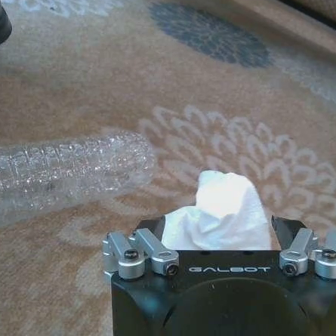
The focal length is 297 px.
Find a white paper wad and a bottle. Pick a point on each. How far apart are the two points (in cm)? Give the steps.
White paper wad: at (220, 217), depth ≈ 26.7 cm
Bottle: at (50, 173), depth ≈ 24.0 cm
Gap in the image plane ≈ 14.5 cm
Depth gap = 26.7 − 24.0 = 2.7 cm
Total distance = √(gap in the image plane² + depth gap²) = √(14.5² + 2.7²) = 14.7 cm
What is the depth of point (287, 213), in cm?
39.0
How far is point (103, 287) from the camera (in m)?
0.240
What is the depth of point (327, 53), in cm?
116.7
